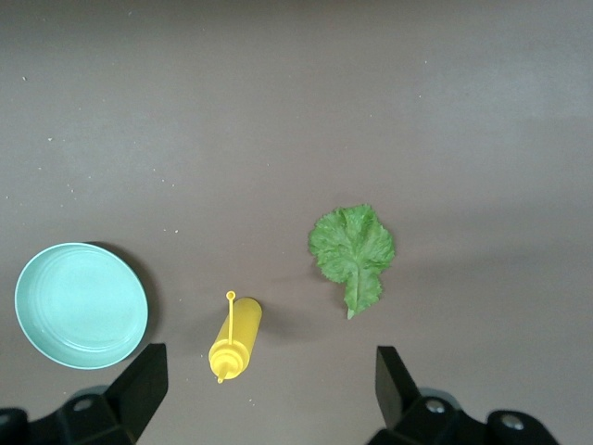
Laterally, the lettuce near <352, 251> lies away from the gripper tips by 9.2 cm to the right.
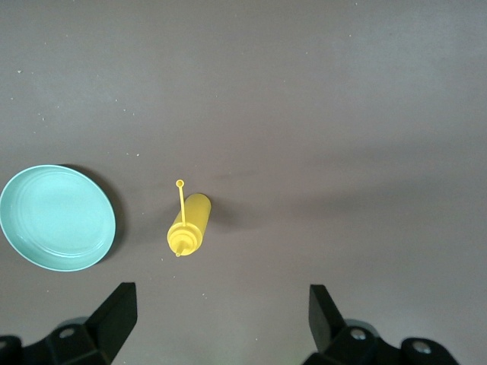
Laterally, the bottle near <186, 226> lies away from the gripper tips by 6.5 cm to the left.
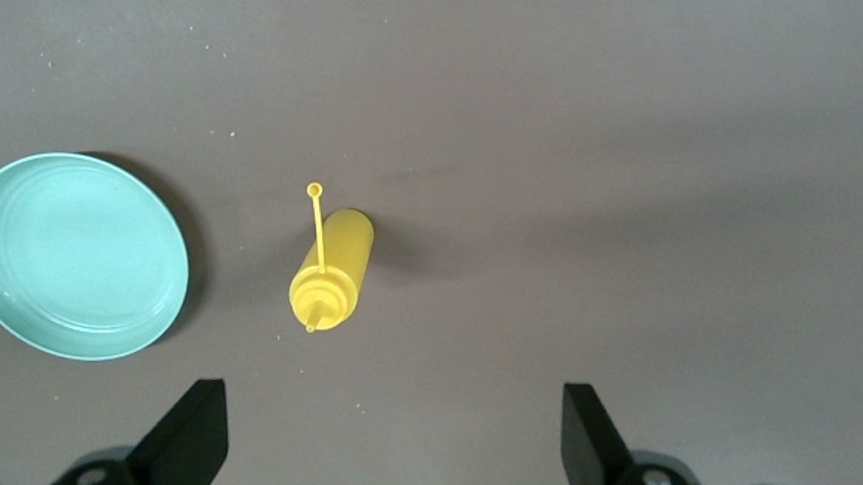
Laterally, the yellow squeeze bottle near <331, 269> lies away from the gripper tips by 6.0 cm to the left.
